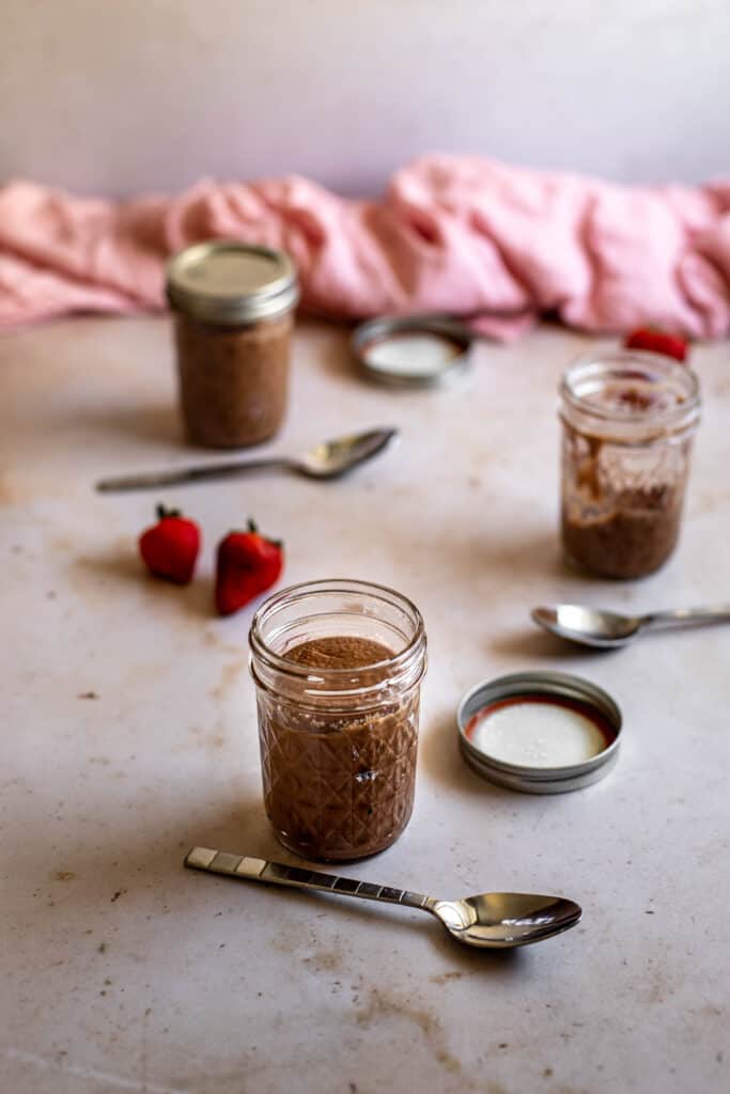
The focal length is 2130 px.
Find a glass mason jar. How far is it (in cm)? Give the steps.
Location: (337, 715)
Edges: (337, 581), (337, 859)
Span in the image = 859 - 581 = 278 px
Physical span ≈ 11.2 cm
Distance from the camera = focal length · physical span / span in the image = 2130 · 11.2 / 278 = 85.8 cm
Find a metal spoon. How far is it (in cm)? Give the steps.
Location: (454, 916)
Edges: (185, 860), (573, 925)
Span in the image = √((573 - 185)² + (925 - 860)²) = 393 px
Physical span ≈ 15.5 cm
Distance from the camera = focal length · physical span / span in the image = 2130 · 15.5 / 393 = 84.0 cm
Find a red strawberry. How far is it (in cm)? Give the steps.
Location: (245, 567)
Edges: (220, 613), (263, 536)
Span in the image = √((263 - 220)² + (613 - 536)²) = 88 px
Physical span ≈ 4.3 cm
Distance from the camera = focal length · physical span / span in the image = 2130 · 4.3 / 88 = 104.1 cm
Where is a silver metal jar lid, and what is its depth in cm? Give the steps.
Location: (544, 693)
Edges: (459, 727), (619, 735)
Span in the image = √((619 - 459)² + (735 - 727)²) = 160 px
Physical span ≈ 7.1 cm
Distance from the camera = focal length · physical span / span in the image = 2130 · 7.1 / 160 = 94.5 cm
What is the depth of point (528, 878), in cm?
86.9
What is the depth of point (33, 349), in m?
1.297
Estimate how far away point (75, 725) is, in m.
0.953
